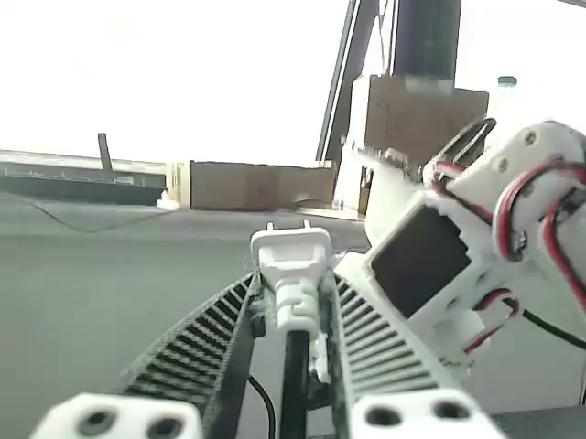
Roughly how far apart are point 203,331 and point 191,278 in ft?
1.298

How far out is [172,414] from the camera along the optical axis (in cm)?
7.2

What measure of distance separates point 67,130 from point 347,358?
2.975ft

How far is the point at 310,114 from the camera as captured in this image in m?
0.942

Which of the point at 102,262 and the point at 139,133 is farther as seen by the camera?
the point at 139,133

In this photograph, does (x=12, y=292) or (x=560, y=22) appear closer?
(x=12, y=292)

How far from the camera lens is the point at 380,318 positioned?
0.104 m

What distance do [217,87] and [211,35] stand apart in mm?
102

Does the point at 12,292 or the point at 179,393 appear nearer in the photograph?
the point at 179,393

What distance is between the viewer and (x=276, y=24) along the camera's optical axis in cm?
87.7

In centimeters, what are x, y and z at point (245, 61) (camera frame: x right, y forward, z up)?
(-10.1, 88.4, 33.8)

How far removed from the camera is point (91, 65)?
82.1cm

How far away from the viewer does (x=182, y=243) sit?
47.9 cm

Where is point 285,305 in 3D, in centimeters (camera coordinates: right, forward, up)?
(-0.2, 11.8, -2.4)

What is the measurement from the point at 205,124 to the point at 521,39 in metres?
0.813

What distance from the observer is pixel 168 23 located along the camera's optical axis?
0.832m

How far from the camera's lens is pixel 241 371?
4.12 inches
